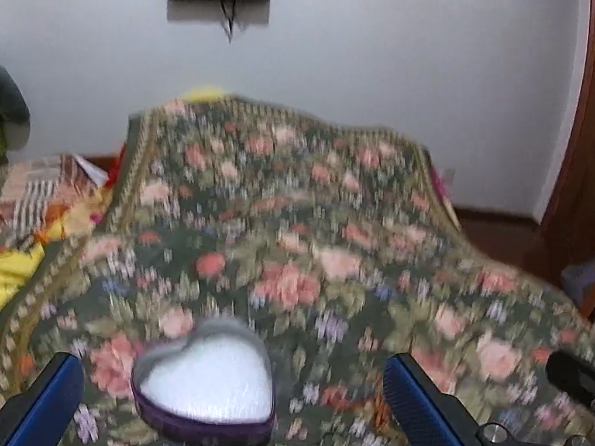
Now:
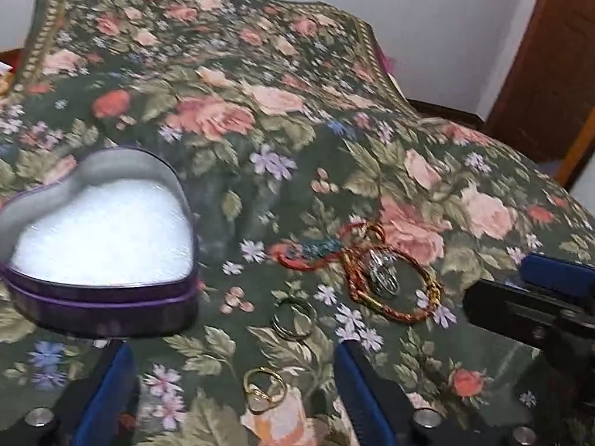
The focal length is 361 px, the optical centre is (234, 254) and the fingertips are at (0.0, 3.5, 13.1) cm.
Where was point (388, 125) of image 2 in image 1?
[425, 284]
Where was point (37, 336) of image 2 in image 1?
[160, 441]
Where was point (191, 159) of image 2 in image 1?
[271, 322]
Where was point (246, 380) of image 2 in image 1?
out of view
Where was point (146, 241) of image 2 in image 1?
[240, 387]
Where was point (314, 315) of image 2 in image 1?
[347, 441]
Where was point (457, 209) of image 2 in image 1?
[472, 355]
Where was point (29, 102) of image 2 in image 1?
[140, 249]
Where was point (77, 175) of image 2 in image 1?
[192, 333]
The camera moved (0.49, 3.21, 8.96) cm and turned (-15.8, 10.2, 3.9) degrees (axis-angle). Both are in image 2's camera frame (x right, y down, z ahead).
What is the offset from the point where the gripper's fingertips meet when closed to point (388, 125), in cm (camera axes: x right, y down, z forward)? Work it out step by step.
In image 1: (425, 284)
Lens distortion: too large to triangulate
Depth by eye ≈ 27.0 cm
Right of the camera ≈ 12.9 cm
Down from the camera ≈ -10.9 cm
From the fingertips = (right, down, depth) − fingertips = (12.9, -10.9, 27.0) − (0.0, 3.5, 13.1) = (12.9, -14.4, 13.9) cm
Would closing now pinch that exact spot? no
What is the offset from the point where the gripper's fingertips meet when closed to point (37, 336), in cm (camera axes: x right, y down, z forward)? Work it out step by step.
In image 1: (160, 441)
Lens distortion: too large to triangulate
Depth by eye ≈ 14.0 cm
Right of the camera ≈ -8.8 cm
Down from the camera ≈ 3.7 cm
From the fingertips = (right, down, depth) − fingertips = (-8.8, 3.7, 14.0) − (0.0, 3.5, 13.1) = (-8.8, 0.2, 0.9) cm
Would closing now pinch that exact spot? no
